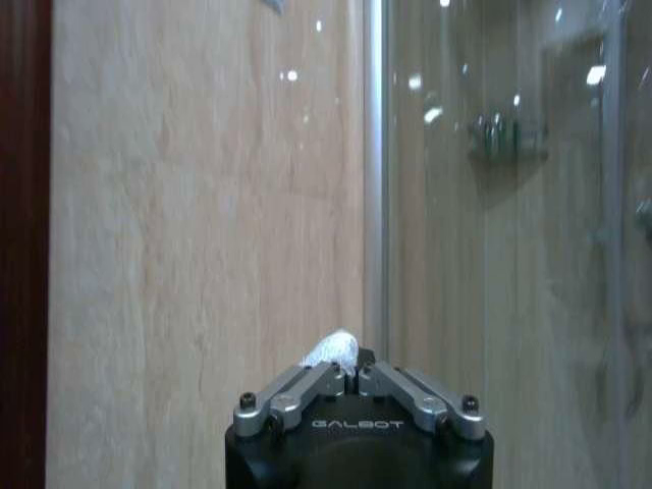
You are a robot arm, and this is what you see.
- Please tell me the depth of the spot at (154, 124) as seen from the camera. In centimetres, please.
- Approximately 36.4 centimetres.
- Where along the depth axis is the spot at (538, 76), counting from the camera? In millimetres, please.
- 507 millimetres.
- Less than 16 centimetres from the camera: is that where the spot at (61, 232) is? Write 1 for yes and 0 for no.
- 0
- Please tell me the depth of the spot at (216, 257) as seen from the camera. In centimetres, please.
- Approximately 41.7 centimetres.
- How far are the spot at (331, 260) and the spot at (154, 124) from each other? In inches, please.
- Somewhere around 12.4 inches.
